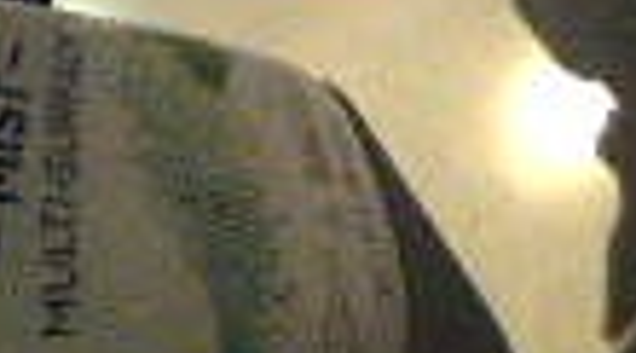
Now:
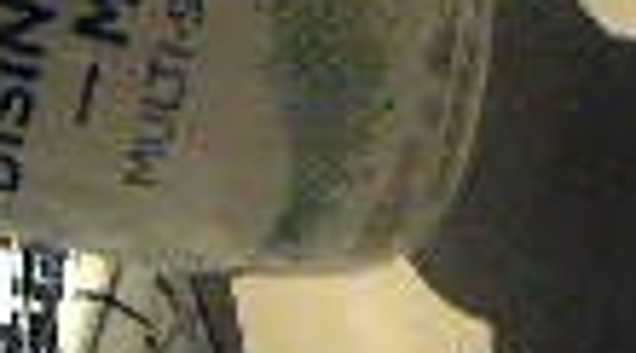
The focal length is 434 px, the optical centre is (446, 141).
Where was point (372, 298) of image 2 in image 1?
hidden
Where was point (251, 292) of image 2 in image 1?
hidden
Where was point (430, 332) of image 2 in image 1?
hidden
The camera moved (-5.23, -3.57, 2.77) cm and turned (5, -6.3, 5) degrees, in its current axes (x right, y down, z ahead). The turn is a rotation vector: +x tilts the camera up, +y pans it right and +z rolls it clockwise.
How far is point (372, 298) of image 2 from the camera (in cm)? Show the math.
Same point in image 1: hidden, so can't triangulate
Depth ≈ 14.2 cm
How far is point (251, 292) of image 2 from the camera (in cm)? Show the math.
Same point in image 1: hidden, so can't triangulate
Depth ≈ 19.0 cm
